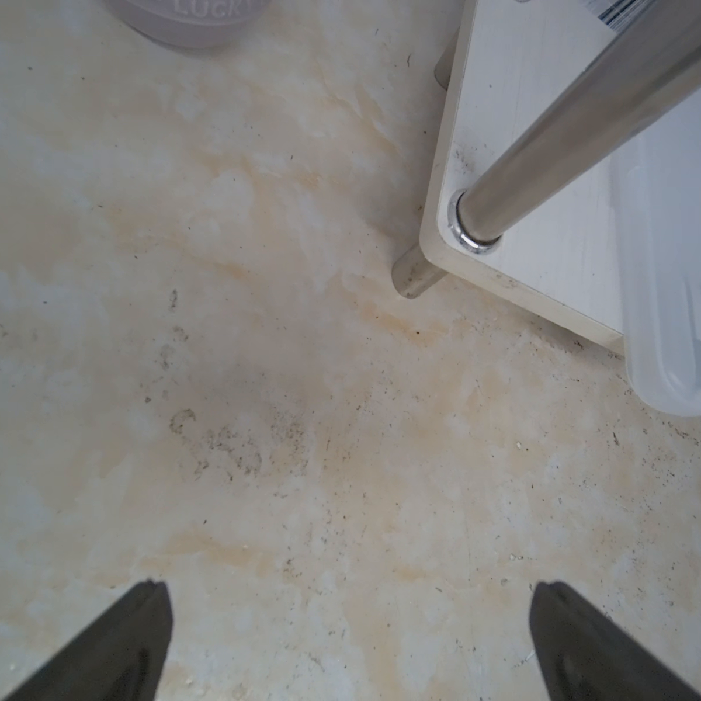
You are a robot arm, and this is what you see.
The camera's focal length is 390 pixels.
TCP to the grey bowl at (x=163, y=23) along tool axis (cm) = 16.5
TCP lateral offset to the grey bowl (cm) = 8.0 to the left
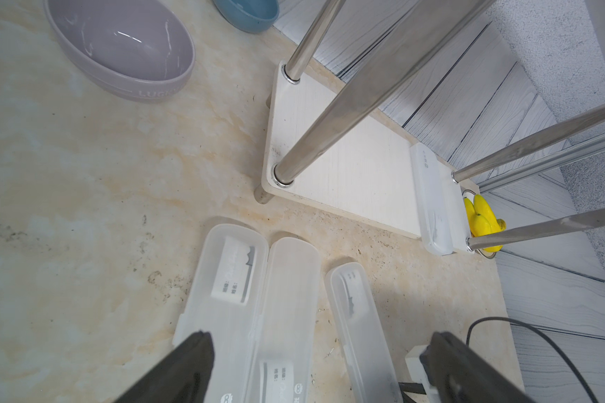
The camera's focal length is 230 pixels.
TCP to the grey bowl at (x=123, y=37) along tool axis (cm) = 24.8
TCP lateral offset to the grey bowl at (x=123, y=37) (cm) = 21.2 to the left
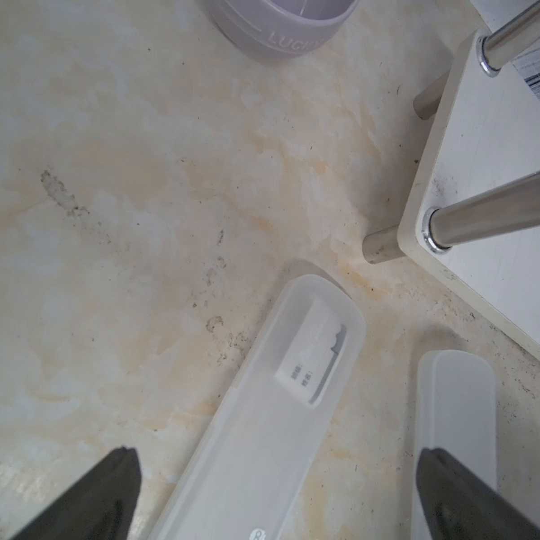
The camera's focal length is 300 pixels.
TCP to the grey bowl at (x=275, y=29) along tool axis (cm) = 15.7
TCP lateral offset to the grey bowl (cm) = 0.3 to the right
